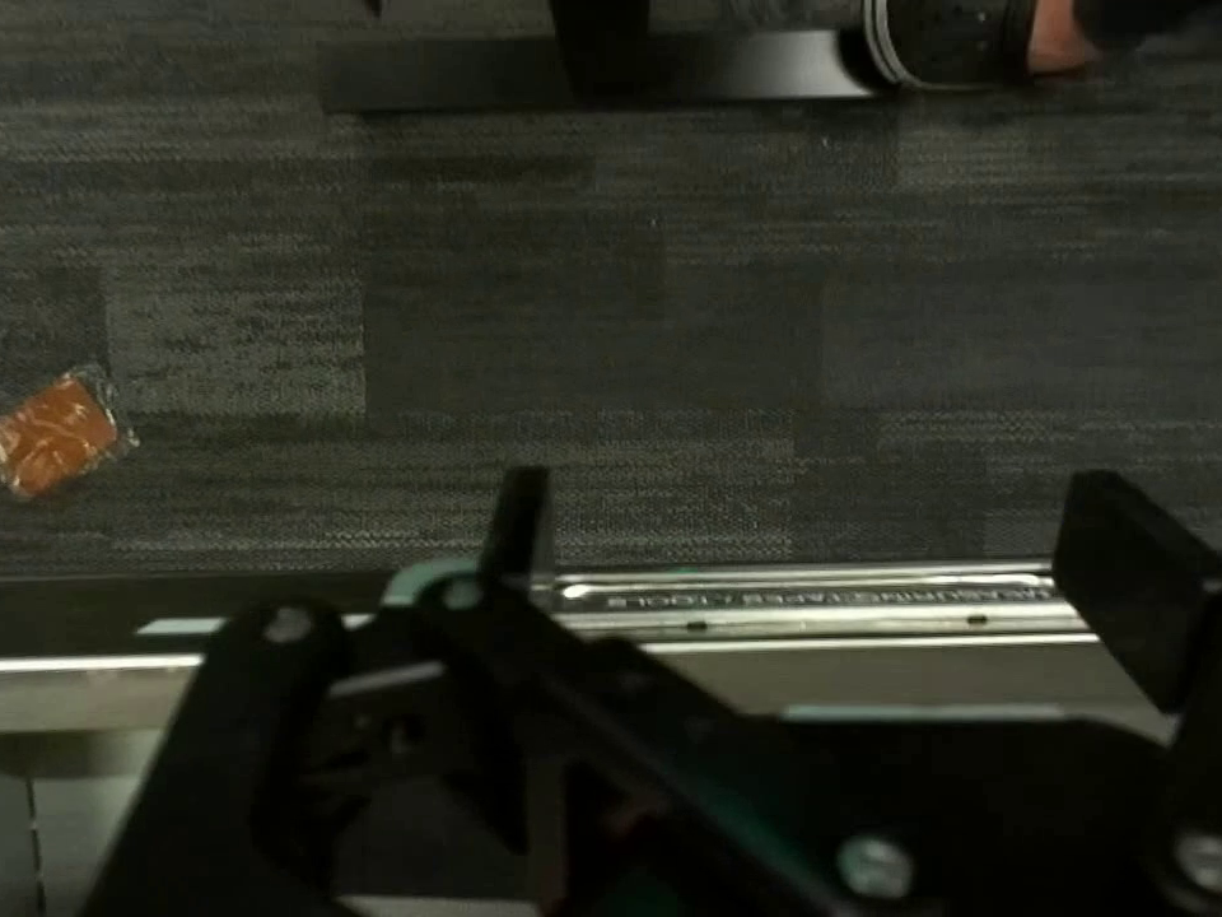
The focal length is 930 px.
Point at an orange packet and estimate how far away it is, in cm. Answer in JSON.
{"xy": [55, 433], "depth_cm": 119.7}
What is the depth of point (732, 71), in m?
1.137
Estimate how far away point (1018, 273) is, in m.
1.168
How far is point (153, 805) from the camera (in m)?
0.081
